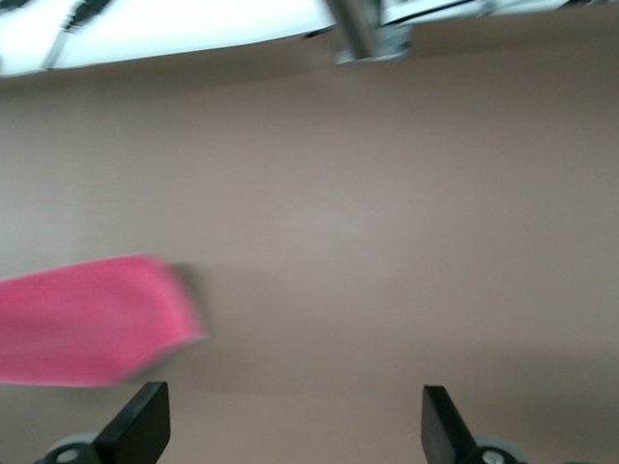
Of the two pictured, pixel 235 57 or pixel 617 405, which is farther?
pixel 235 57

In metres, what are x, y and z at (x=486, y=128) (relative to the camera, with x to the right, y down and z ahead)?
(0.197, -0.114, 0.470)

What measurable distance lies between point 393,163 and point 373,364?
23.3 centimetres

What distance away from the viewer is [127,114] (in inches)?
25.39

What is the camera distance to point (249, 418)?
1.755 ft

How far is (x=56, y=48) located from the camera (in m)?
0.707

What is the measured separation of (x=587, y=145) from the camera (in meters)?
0.433

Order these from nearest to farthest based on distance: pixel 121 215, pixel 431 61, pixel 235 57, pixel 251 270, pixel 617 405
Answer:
pixel 617 405, pixel 431 61, pixel 251 270, pixel 235 57, pixel 121 215

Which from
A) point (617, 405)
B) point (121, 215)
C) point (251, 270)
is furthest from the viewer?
point (121, 215)

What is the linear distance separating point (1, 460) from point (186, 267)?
43.2 cm

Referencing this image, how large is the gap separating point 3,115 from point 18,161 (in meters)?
0.090

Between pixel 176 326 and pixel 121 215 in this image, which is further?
pixel 121 215

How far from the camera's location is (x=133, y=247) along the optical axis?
2.032 feet

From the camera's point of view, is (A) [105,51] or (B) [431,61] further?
(A) [105,51]

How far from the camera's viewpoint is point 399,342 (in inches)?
18.95

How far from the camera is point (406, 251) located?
488 mm

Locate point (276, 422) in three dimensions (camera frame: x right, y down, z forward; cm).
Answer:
(-4.0, 23.1, 52.3)

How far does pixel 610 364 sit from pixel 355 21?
429 millimetres

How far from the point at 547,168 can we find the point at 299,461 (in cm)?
43.4

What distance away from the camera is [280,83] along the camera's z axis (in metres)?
0.564

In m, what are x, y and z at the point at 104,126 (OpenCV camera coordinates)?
(-0.307, -0.158, 0.658)

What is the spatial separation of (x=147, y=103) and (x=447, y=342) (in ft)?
1.712

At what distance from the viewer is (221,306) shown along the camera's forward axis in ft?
1.847
